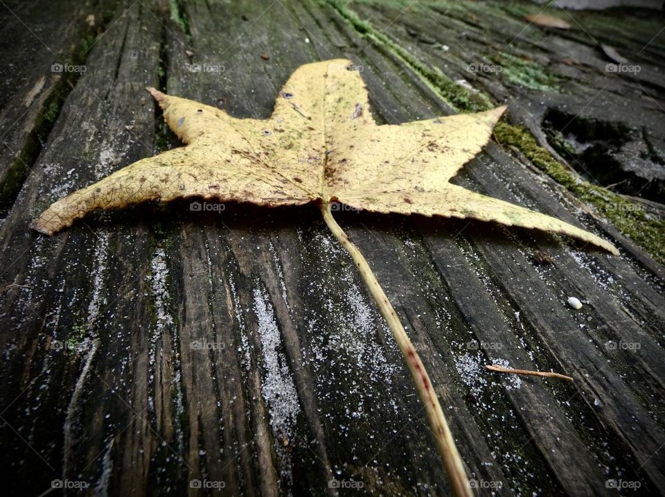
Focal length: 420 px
What depth does the camera see the small wood splinter at (527, 372) at, in cm? Digits only. -> 8.0
What's the straight distance from the yellow leaf at (311, 159) over to the small wood splinter at (527, 372), in cm? Digits only. -> 6.4
Depth estimate for the yellow leaf at (311, 159), please. I need it in cm. Digits only. -> 9.8
I need the length of the small wood splinter at (527, 372). I need it in cm. Digits only. -> 1.7
